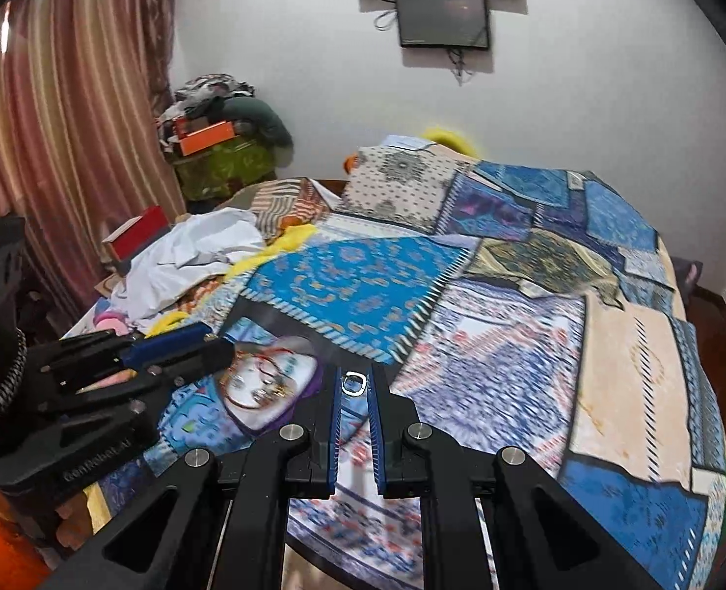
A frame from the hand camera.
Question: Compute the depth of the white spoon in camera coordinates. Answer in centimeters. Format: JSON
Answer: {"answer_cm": null}

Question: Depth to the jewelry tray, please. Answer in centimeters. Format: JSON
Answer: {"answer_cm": 23.5}

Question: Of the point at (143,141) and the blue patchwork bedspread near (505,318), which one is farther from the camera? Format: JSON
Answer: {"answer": "point at (143,141)"}

